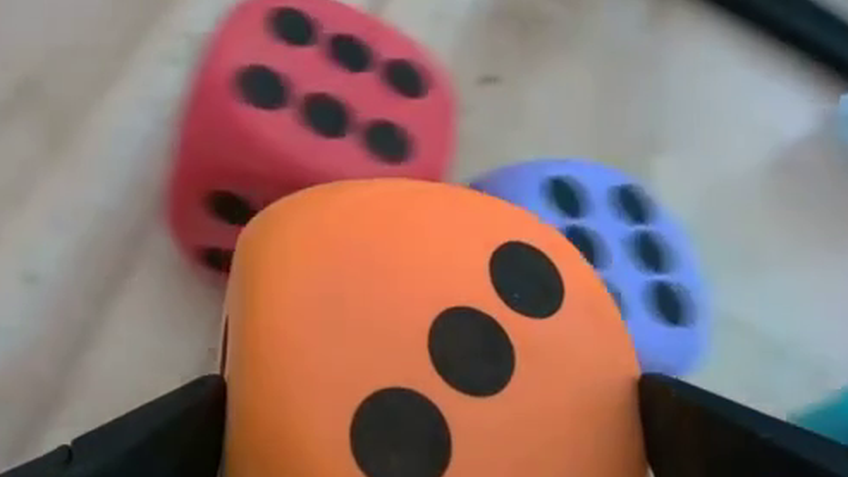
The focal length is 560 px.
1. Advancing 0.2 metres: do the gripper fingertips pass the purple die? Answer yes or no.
yes
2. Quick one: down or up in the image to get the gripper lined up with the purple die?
up
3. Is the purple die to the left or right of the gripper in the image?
right
